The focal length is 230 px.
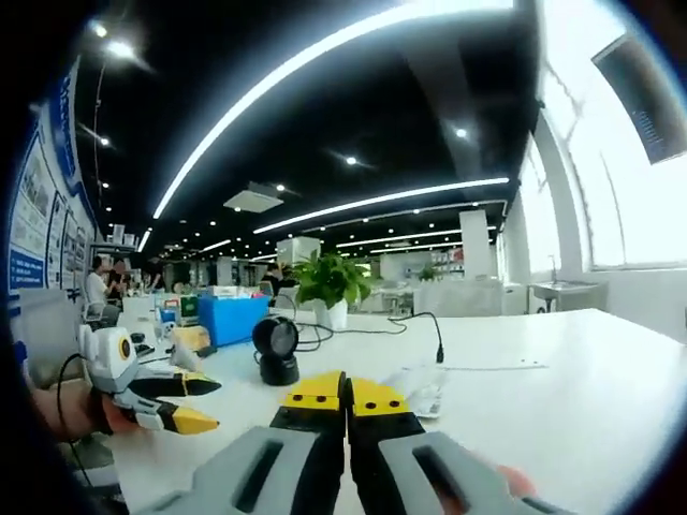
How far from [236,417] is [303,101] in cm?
274.3

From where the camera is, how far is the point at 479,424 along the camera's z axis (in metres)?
0.218

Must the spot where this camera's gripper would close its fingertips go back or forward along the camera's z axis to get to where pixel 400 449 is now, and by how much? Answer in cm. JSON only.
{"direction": "back", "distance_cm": 7.8}

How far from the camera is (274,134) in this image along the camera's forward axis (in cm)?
250.5

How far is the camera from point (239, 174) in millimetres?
3278

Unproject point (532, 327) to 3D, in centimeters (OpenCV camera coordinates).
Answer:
(60.6, 21.4, 59.0)

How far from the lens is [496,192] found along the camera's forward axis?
403.9 cm

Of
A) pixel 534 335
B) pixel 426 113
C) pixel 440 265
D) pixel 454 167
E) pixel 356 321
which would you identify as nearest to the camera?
pixel 534 335

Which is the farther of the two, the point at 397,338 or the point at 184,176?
the point at 184,176

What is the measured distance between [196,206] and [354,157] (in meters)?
3.657

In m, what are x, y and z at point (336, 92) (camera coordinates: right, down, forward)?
(-0.217, -1.860, 1.927)

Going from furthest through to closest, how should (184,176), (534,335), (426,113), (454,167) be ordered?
(454,167) → (184,176) → (426,113) → (534,335)

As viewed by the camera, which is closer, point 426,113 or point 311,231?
point 426,113

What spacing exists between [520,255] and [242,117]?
5.357m

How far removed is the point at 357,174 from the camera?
3620 mm

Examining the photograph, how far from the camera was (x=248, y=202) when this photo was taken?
3936 mm

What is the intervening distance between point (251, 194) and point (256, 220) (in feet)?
5.018

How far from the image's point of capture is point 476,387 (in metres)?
0.322

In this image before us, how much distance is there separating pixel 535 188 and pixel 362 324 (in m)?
3.360

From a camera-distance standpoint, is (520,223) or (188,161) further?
(520,223)

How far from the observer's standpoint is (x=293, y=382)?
39.6 centimetres

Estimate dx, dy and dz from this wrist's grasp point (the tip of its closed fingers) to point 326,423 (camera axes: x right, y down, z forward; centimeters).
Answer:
(-2.2, -0.1, -6.4)

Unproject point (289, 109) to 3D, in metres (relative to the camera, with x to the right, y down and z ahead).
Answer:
(-0.783, -1.809, 2.111)

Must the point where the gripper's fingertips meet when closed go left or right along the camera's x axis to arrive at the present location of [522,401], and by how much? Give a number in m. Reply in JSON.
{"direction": "right", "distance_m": 0.245}

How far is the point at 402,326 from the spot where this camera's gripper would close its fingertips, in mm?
796

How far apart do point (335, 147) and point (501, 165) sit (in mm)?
2752

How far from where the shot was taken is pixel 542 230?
7.911ft
